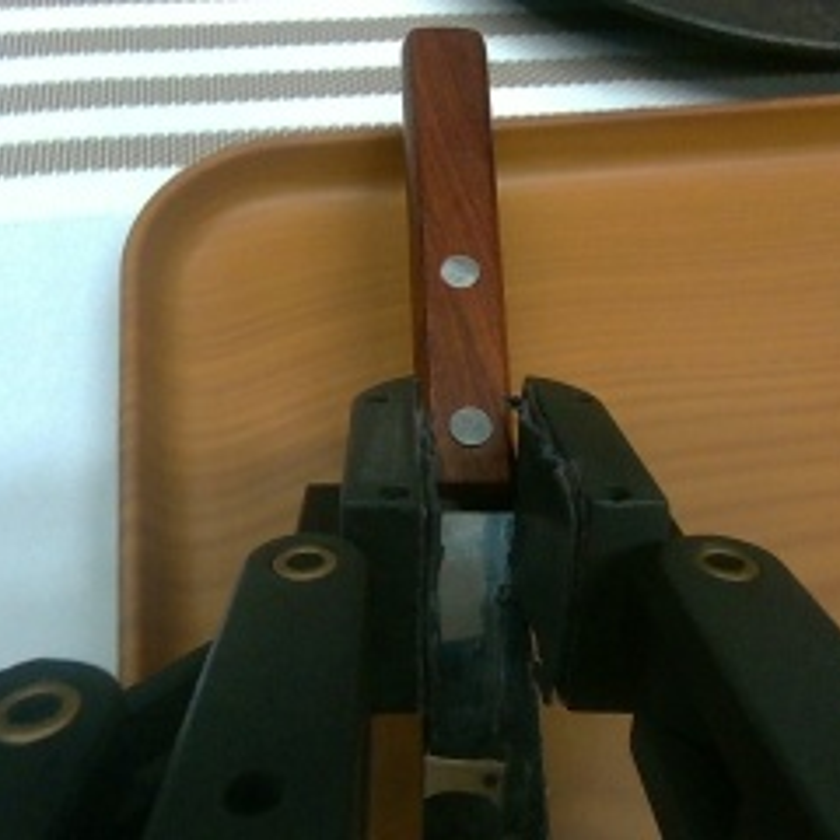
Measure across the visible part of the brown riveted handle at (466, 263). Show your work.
Physical size ≈ 1.2 cm
Opposite edges: (410, 266), (497, 262)
Apparent size = sqrt((497 - 410)^2 + (266 - 262)^2) = 87 px
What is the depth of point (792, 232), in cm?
17.1
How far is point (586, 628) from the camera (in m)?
0.076
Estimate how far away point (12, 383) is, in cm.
14.4
